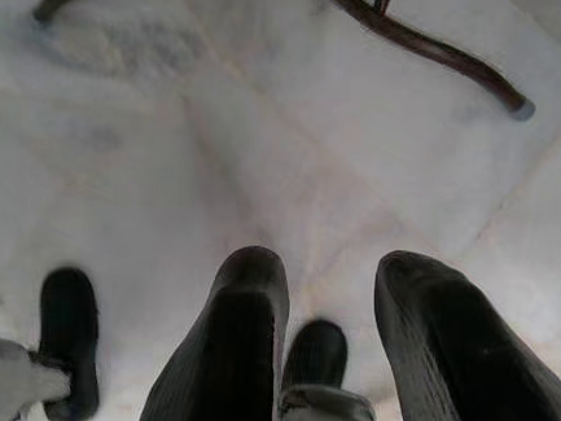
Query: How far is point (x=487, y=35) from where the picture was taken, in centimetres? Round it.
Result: ~67 centimetres
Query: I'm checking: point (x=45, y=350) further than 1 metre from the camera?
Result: no
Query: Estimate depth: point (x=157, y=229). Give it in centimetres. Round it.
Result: ~68 centimetres
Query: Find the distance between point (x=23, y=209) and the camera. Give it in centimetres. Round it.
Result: ~69 centimetres
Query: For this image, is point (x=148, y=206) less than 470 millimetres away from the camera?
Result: no
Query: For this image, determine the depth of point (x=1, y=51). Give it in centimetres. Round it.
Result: ~72 centimetres
